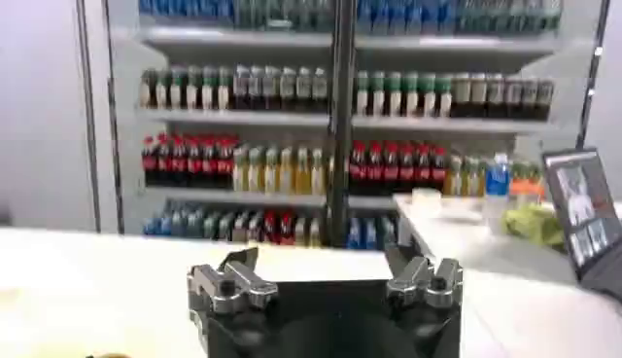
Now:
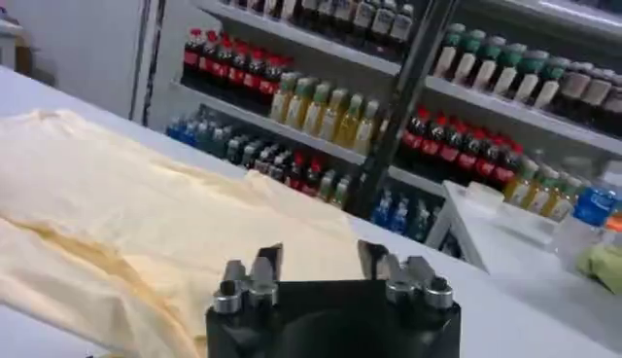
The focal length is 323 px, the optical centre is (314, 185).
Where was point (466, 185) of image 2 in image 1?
[411, 192]
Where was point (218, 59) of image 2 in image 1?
[174, 156]
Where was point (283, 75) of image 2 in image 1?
[235, 151]
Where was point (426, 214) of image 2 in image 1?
[391, 228]
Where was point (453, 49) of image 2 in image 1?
[365, 91]
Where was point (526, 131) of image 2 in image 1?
[445, 134]
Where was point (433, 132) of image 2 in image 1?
[373, 159]
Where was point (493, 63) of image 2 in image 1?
[398, 93]
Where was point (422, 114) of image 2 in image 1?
[359, 148]
